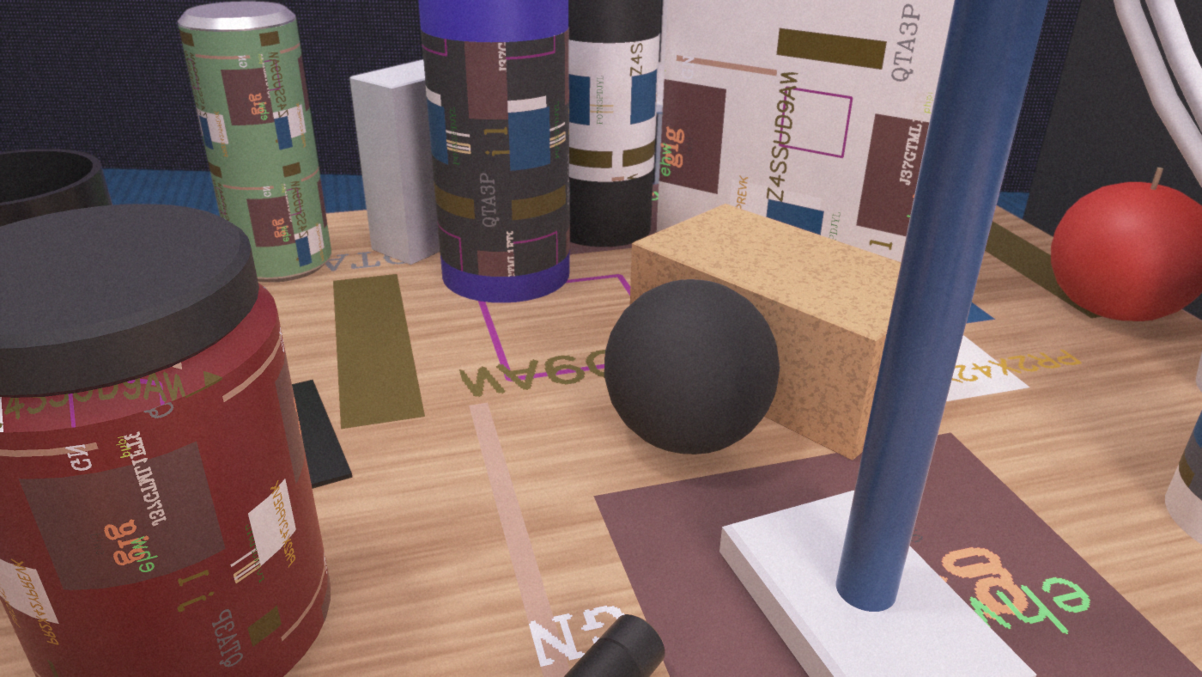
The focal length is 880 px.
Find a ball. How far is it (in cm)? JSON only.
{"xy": [691, 367], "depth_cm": 30.5}
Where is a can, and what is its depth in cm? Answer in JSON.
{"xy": [258, 131], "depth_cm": 42.5}
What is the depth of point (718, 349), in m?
0.306
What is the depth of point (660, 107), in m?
2.131
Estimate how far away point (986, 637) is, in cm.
25.0
